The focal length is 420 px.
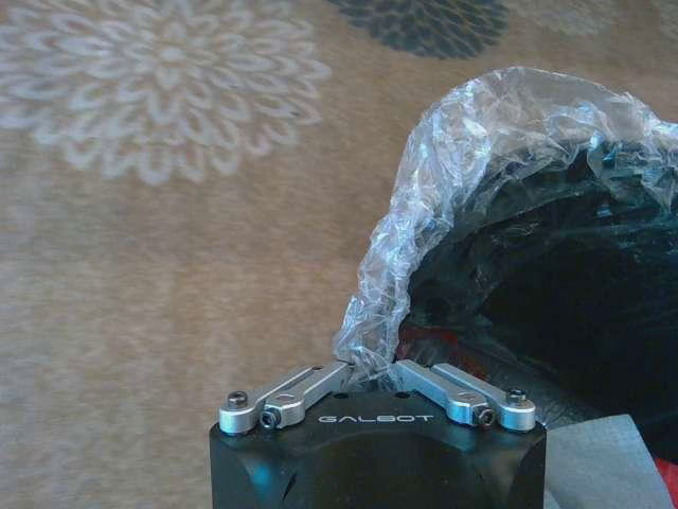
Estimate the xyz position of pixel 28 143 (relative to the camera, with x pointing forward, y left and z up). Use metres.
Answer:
(0.487, 0.368, 0.137)

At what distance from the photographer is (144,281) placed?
0.447 meters

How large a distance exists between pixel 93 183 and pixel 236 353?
10.34 inches

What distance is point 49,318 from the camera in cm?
41.1

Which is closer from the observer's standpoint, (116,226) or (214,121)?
(116,226)

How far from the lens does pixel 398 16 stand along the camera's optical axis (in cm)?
74.2

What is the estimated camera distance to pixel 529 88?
7.20 inches

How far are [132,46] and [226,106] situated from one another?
0.539 ft

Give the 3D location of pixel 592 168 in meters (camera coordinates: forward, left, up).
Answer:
(0.190, -0.115, 0.042)

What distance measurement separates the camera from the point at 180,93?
566 mm

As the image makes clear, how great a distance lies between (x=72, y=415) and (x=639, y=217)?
464 mm

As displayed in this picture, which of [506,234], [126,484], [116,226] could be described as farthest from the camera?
[116,226]

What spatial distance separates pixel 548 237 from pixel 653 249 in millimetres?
57

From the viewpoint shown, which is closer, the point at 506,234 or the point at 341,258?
the point at 506,234

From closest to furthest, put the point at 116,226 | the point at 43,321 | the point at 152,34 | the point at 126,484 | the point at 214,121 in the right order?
the point at 126,484
the point at 43,321
the point at 116,226
the point at 214,121
the point at 152,34

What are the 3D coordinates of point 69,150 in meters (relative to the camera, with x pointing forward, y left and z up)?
(0.495, 0.325, 0.132)

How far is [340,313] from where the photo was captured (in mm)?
480

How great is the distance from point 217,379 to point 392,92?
492mm

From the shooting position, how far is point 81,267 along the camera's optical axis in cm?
43.9

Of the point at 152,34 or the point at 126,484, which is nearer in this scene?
the point at 126,484

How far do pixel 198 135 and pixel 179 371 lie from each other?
30.3 centimetres

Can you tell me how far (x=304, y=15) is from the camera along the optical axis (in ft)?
2.259

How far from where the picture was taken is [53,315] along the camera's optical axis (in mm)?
413
